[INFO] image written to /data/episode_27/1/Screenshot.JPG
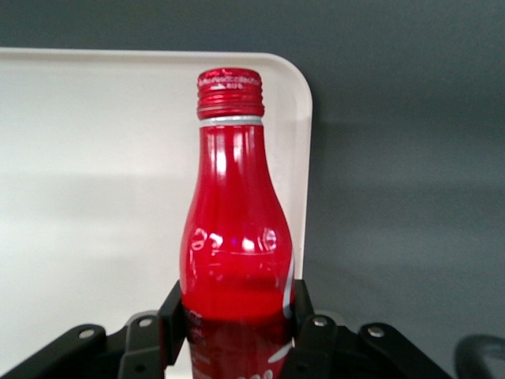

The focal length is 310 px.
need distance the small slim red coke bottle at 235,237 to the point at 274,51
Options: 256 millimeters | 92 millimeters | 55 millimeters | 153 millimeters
153 millimeters
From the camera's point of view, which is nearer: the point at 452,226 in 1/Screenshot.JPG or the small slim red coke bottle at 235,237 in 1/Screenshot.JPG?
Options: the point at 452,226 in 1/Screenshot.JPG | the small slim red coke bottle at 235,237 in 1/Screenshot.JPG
the small slim red coke bottle at 235,237 in 1/Screenshot.JPG
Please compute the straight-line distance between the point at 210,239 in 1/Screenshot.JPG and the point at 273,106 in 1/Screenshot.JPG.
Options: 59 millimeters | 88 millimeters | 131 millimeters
131 millimeters
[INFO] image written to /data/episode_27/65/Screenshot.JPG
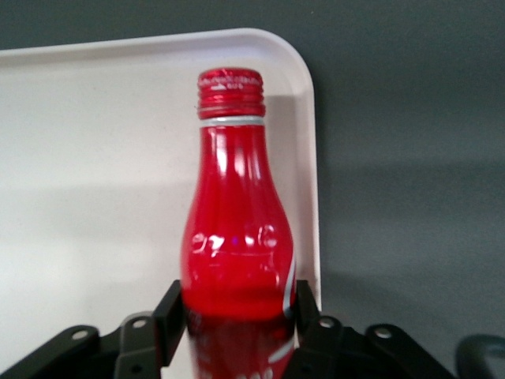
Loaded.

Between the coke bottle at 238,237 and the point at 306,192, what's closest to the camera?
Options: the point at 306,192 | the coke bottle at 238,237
the coke bottle at 238,237
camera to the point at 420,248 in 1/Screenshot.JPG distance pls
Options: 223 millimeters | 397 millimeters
223 millimeters
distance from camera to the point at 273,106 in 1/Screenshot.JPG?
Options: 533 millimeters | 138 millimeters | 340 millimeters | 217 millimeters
217 millimeters
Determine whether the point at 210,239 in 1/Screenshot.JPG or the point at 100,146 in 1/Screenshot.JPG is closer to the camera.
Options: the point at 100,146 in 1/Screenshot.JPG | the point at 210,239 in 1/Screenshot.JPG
the point at 210,239 in 1/Screenshot.JPG
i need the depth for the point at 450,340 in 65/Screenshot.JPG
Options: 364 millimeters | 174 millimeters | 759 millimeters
174 millimeters
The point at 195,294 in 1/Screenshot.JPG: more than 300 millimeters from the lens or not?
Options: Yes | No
No
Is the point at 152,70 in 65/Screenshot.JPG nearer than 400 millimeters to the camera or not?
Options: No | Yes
Yes
